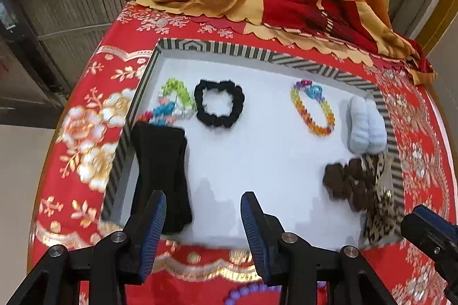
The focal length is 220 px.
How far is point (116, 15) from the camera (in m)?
0.62
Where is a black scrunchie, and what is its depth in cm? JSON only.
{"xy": [207, 119], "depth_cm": 22.9}
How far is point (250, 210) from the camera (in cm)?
10.2
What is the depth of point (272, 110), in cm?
24.9
